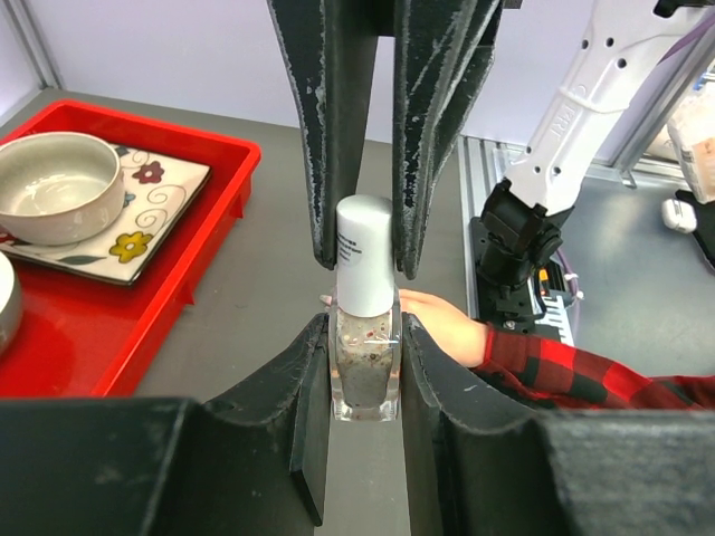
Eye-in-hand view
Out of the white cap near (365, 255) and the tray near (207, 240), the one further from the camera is the tray.
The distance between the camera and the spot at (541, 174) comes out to 0.423 m.
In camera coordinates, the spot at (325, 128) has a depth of 0.099 m.
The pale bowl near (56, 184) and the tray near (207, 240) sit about 0.233 m from each other.
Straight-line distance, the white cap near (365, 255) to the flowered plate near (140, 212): 0.509 m.
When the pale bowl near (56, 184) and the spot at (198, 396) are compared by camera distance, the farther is the pale bowl near (56, 184).
